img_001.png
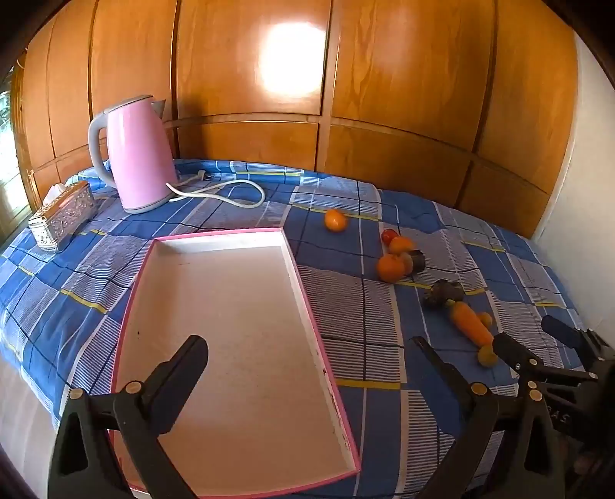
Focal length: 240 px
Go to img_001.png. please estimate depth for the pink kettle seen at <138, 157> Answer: ~33.3 centimetres
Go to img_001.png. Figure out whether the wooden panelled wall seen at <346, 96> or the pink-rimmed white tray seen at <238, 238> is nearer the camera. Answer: the pink-rimmed white tray
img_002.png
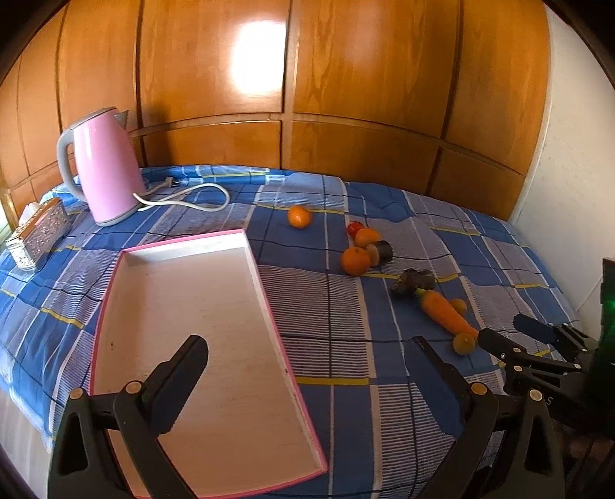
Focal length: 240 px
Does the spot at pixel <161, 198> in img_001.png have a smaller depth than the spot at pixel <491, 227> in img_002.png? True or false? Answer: true
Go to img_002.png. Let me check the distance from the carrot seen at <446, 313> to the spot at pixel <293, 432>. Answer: ~21.3 centimetres
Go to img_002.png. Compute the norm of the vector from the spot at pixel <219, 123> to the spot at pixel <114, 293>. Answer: ~42.9 centimetres
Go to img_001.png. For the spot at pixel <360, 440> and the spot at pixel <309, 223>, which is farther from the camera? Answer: the spot at pixel <309, 223>
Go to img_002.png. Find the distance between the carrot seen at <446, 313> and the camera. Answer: ~24.4 centimetres
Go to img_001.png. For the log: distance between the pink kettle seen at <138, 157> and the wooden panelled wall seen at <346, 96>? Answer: ~44.2 centimetres
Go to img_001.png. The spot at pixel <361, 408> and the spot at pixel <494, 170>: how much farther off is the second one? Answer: ~26.3 centimetres
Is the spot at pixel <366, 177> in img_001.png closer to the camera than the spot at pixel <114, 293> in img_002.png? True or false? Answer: false
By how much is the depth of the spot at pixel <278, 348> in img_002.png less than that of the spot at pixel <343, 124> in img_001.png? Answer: 26.4 centimetres
